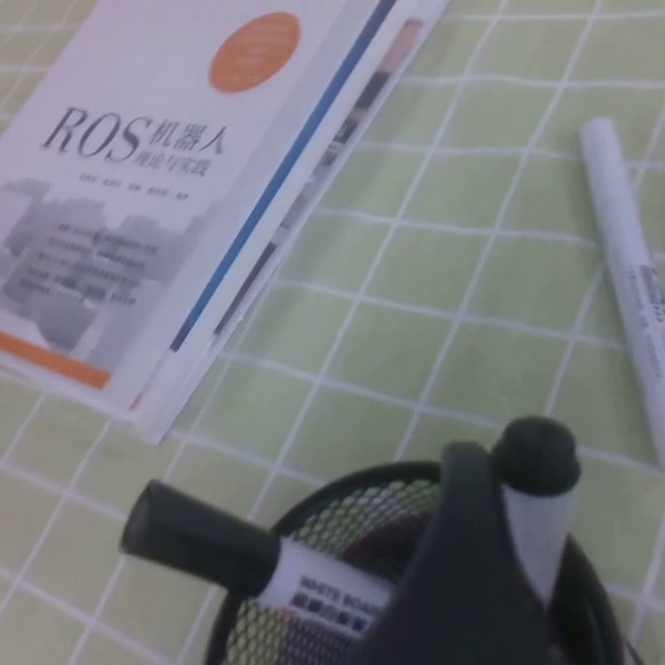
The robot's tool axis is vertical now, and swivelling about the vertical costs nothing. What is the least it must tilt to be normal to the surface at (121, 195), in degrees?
1

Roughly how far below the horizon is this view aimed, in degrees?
49

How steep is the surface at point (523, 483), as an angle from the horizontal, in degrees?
42

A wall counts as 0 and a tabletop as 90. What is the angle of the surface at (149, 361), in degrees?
24

